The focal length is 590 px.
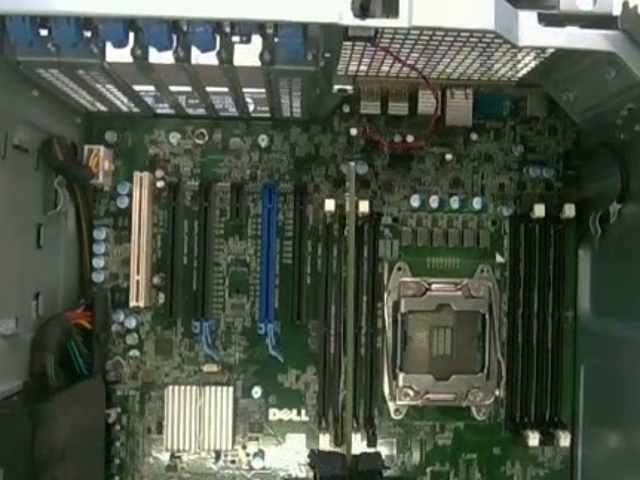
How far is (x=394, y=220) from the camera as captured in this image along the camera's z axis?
38.8 cm

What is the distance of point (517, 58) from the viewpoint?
1.053 ft

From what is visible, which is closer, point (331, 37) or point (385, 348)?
point (331, 37)

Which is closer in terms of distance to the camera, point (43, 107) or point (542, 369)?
point (43, 107)

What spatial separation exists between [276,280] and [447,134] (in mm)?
149

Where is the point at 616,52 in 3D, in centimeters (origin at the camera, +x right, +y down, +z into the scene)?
(13.2, -8.3, 26.1)

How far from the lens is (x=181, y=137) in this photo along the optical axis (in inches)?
15.23

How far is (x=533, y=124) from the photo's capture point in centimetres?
39.6

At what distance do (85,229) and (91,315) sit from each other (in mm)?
57

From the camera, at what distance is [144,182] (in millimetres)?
369

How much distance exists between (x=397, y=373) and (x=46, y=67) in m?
0.27

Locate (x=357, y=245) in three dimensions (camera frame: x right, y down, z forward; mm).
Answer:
(24, 4, 384)

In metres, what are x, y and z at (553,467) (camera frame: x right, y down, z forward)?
(0.156, 0.153, 0.387)

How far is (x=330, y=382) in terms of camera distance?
38.1cm

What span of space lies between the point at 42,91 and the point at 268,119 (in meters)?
0.14

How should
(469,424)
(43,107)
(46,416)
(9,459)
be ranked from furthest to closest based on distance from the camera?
1. (469,424)
2. (43,107)
3. (46,416)
4. (9,459)

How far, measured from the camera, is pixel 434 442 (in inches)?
15.13

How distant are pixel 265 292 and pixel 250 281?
0.01m

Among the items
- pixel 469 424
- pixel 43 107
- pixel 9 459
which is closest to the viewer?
pixel 9 459

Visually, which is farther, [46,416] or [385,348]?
[385,348]

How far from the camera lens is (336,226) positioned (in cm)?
38.6

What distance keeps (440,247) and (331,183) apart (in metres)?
0.08

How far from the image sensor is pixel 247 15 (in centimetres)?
24.0
